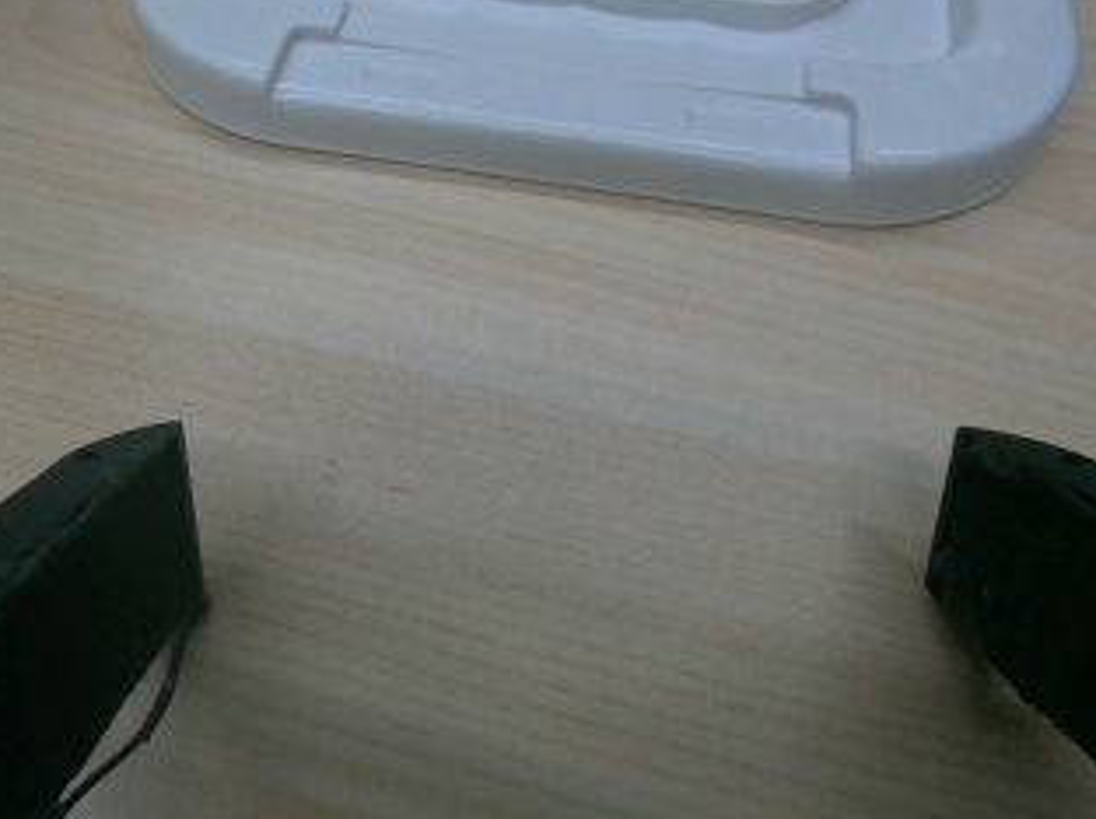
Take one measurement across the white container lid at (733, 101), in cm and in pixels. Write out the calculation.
Physical size ~ 14.7 cm
Edges: (176, 101), (1062, 101)
Size in pixels = 1062 - 176 = 886 px
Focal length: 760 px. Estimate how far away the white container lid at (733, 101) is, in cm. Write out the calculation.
Distance = focal length * physical size / size in pixels = 760 * 14.7 / 886 = 12.6 cm
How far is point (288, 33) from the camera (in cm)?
12.8
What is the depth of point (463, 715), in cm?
9.0
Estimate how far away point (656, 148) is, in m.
0.120
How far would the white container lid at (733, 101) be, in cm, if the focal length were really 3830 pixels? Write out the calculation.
Distance = focal length * physical size / size in pixels = 3830 * 14.7 / 886 = 63.5 cm
